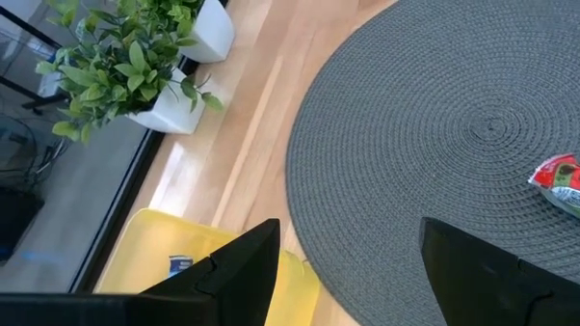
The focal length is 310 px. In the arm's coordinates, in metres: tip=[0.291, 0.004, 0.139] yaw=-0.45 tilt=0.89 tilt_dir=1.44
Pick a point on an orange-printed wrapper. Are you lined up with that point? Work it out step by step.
Orange-printed wrapper: pixel (576, 186)
Where the gripper would land if it went straight down: (399, 287)
Gap right in the image ≈ 0.116 m
Gap up in the image ≈ 0.046 m
Image right, in the arm's axes = (cos(yaw), sin(yaw)) = (cos(-0.45), sin(-0.45)) = (0.900, -0.435)
Image up, in the arm's axes = (-sin(yaw), cos(yaw)) = (0.435, 0.900)
Move = gap right × image right + gap up × image up = 0.116 × (0.900, -0.435) + 0.046 × (0.435, 0.900) = (0.124, -0.009) m
Goal = tip + move = (0.291, 0.004) + (0.124, -0.009) = (0.415, -0.005) m
Distance to move = √(0.124² + (-0.009)²) = 0.124 m
Lined up (within 0.02 m)? 0.124 ≥ 0.02, so no
